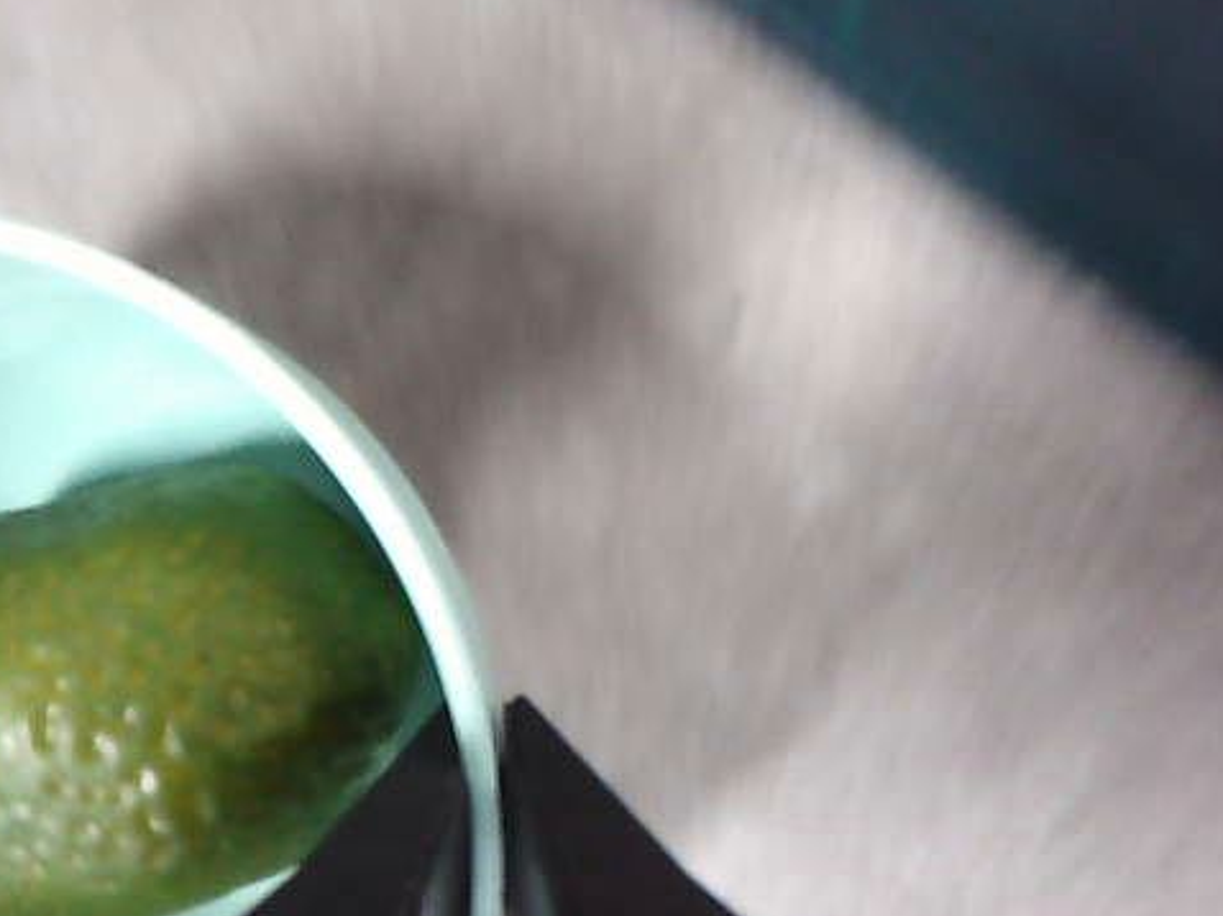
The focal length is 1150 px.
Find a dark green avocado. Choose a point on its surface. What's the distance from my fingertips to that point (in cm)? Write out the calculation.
Where the fingertips would meet: at (490, 739), depth ≈ 12.3 cm
Dark green avocado: at (90, 710), depth ≈ 11.9 cm
Ahead = object depth - fingertip depth = 11.9 - 12.3 = -0.4 cm
Right of the fingertips ≈ -4.1 cm
Down from the fingertips ≈ -0.4 cm
Total distance = √(ahead² + right² + down²) = √((-0.4)² + (-4.1)² + (-0.4)²) = 4.1 cm
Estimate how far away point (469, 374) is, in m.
0.17
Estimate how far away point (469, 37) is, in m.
0.16
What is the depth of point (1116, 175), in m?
0.14
